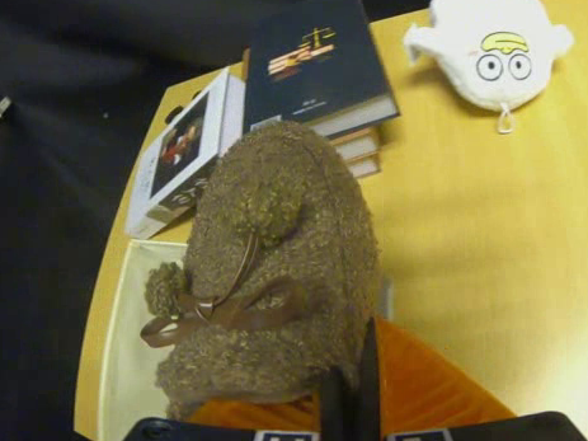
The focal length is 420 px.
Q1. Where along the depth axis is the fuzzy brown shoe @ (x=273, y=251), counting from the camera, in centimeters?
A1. 14.1 cm

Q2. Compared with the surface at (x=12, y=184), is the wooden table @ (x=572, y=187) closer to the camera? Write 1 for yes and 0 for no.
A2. 1

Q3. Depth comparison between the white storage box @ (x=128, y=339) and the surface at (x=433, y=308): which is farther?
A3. the surface at (x=433, y=308)

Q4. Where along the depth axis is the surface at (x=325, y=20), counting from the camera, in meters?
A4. 0.482 m

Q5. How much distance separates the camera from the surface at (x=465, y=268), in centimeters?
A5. 38.1 cm

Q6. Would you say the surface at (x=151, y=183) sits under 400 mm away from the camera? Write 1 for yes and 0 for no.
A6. 0

